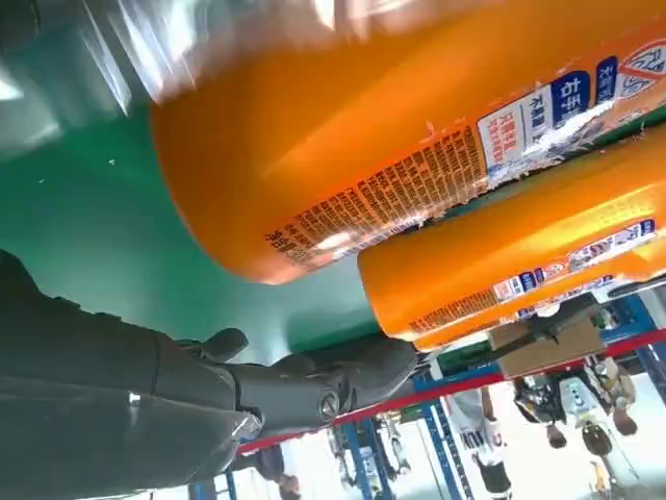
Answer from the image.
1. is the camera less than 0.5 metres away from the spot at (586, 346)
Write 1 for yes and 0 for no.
0
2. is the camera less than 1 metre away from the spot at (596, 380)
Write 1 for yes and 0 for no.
0
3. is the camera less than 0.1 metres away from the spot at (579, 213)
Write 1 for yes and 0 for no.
0
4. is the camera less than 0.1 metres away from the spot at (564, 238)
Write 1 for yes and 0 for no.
0
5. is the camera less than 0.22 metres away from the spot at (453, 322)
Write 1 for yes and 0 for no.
0
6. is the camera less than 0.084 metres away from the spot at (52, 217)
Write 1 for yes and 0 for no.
0
